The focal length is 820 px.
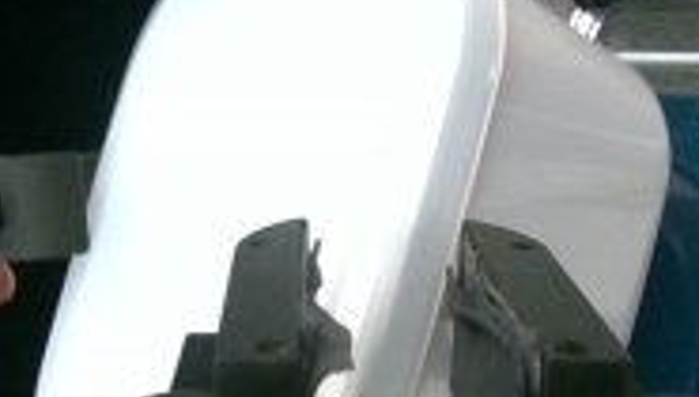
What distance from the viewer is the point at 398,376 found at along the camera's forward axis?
0.331 ft

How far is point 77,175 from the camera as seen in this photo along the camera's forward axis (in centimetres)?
18.5

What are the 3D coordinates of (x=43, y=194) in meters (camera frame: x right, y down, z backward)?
(-0.068, -0.001, -0.180)

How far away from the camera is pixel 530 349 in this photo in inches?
2.99

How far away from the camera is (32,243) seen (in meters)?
0.181

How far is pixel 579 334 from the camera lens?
0.250 feet

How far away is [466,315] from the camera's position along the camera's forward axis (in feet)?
0.317

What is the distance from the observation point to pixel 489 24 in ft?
0.359

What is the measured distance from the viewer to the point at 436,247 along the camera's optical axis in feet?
0.341

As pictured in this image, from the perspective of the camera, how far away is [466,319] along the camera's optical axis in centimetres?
9.7
